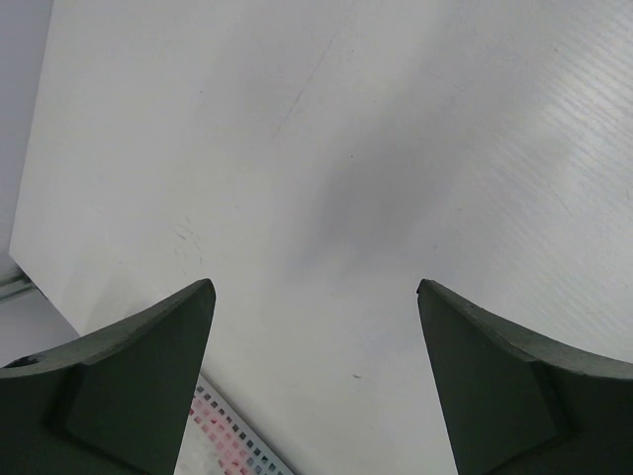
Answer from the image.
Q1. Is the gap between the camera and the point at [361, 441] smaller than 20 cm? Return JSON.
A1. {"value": false}

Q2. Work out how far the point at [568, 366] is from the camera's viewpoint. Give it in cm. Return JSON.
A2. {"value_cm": 6.9}

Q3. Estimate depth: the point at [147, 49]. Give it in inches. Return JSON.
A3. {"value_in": 12.6}

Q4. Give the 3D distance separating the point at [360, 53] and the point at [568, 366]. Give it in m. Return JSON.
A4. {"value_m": 0.227}

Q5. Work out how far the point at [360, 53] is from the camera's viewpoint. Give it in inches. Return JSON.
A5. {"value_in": 9.6}

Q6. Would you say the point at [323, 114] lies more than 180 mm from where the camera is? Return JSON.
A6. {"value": true}

